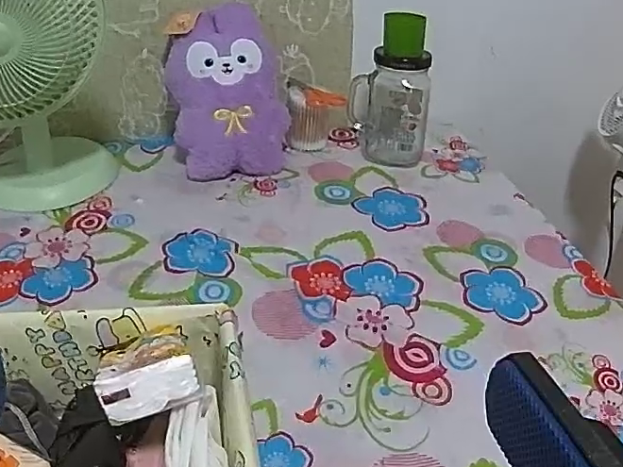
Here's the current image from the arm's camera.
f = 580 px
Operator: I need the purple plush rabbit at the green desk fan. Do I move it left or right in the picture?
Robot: left
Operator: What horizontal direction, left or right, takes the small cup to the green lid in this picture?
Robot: right
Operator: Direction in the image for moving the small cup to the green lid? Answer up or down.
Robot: up
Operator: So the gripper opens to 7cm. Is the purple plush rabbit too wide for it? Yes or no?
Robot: yes
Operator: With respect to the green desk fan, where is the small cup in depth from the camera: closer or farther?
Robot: farther
